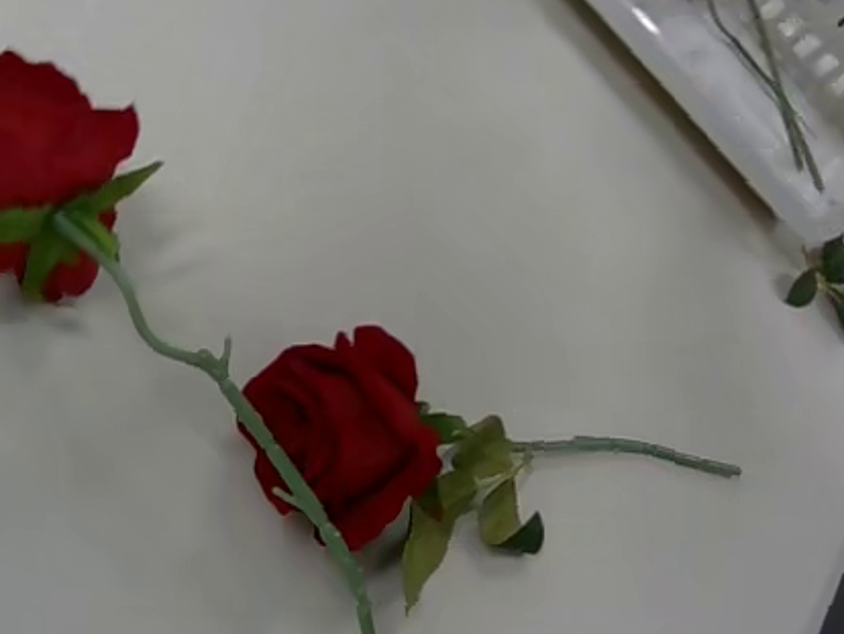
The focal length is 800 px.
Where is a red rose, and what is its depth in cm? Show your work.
Position in the image: (359, 433)
Edge pixels: (308, 345), (411, 496)
Apparent size = sqrt((411 - 308)**2 + (496 - 345)**2) = 183 px
Physical size ~ 7.3 cm
Depth = focal length * physical size / apparent size = 800 * 7.3 / 183 = 31.9 cm
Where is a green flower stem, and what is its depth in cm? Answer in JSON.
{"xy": [298, 492], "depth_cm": 29.4}
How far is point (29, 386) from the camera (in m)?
0.316
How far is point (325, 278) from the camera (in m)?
0.409
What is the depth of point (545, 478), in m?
0.414
